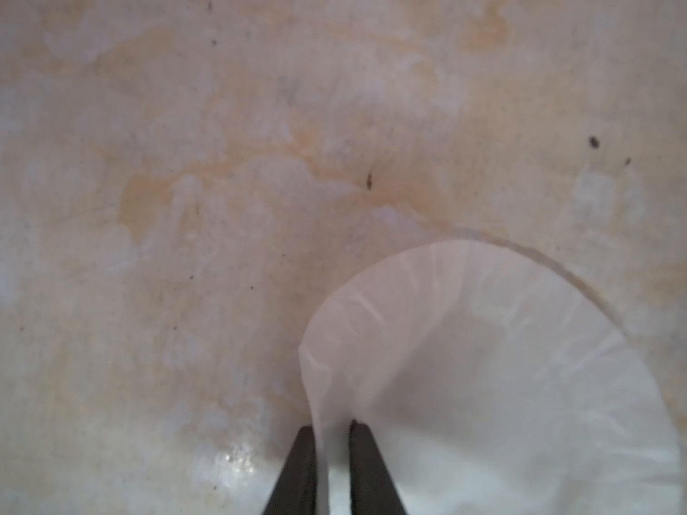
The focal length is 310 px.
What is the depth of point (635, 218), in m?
0.09
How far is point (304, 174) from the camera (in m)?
0.09
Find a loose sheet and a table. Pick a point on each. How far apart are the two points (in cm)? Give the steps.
Loose sheet: pixel (504, 401), depth ~ 9.2 cm
Table: pixel (127, 188), depth ~ 9.3 cm
Offset across the image ~ 12.8 cm
Depth offset = 9.3 - 9.2 = 0.1 cm
Straight-line distance = sqrt(offset across the image**2 + depth offset**2) = sqrt(12.8**2 + 0.1**2) = 12.8 cm
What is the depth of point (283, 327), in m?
0.10
